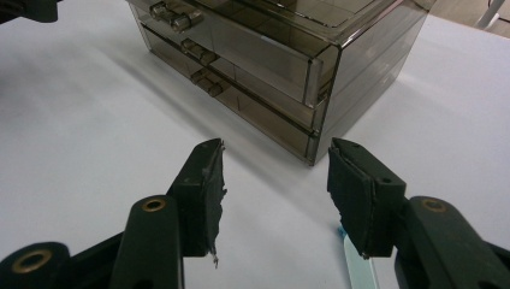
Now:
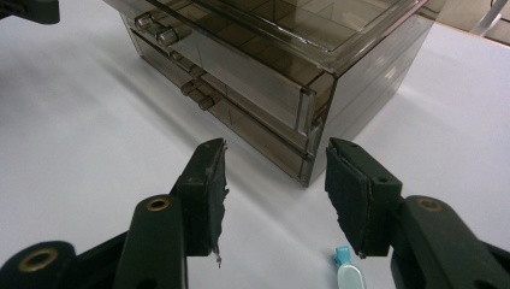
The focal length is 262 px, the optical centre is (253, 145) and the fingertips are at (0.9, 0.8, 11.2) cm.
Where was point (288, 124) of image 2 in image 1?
[296, 98]
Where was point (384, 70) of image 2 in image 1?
[383, 52]
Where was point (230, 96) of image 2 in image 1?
[239, 82]
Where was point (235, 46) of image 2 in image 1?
[248, 27]
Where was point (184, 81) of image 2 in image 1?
[193, 70]
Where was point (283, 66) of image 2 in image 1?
[292, 42]
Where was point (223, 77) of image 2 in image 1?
[234, 60]
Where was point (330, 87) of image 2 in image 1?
[334, 61]
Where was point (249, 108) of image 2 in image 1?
[258, 92]
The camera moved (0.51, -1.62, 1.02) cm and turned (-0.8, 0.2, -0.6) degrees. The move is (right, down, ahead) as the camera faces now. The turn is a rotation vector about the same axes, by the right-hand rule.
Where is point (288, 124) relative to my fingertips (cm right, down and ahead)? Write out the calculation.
In image 1: (296, 98)
Lens distortion: small
Without the rotation = (296, 98) rotated by (0.8, -0.2, 0.6) degrees = (296, 95)
Parallax in y = 95 - 124 = -29 px
Pixels from centre = 95 - 145 = -50 px
Depth = (focal length · move down - pixels from centre · move ahead) / parallax = (262 · (-1.62) - (-50) · 1.02) / (-29) = (-424.44 - (-51)) / (-29) = -373.44 / (-29) = 12.9 cm
Right of the camera = (x - centre x) · depth / focal length = (288 - 253) · 12.9 / 262 = 1.7 cm
Down from the camera = (y - centre y) · depth / focal length = (124 - 145) · 12.9 / 262 = -1.0 cm
Offset = (right, down, depth) - fingertips = (1.7, -1.0, 12.9) - (0.9, 0.8, 11.2) = (0.8, -1.8, 1.7) cm
Between the fingers? no
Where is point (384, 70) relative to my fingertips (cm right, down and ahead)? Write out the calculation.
In image 1: (383, 52)
Lens distortion: small
Without the rotation = (383, 52) rotated by (0.8, -0.2, 0.6) degrees = (384, 49)
Parallax in y = 49 - 70 = -21 px
Pixels from centre = 49 - 145 = -96 px
Depth = (focal length · move down - pixels from centre · move ahead) / parallax = (262 · (-1.62) - (-96) · 1.02) / (-21) = (-424.44 - (-97.92)) / (-21) = -326.52 / (-21) = 15.5 cm
Right of the camera = (x - centre x) · depth / focal length = (384 - 253) · 15.5 / 262 = 7.8 cm
Down from the camera = (y - centre y) · depth / focal length = (70 - 145) · 15.5 / 262 = -4.4 cm
Offset = (right, down, depth) - fingertips = (7.8, -4.4, 15.5) - (0.9, 0.8, 11.2) = (6.9, -5.2, 4.3) cm
Between the fingers? no
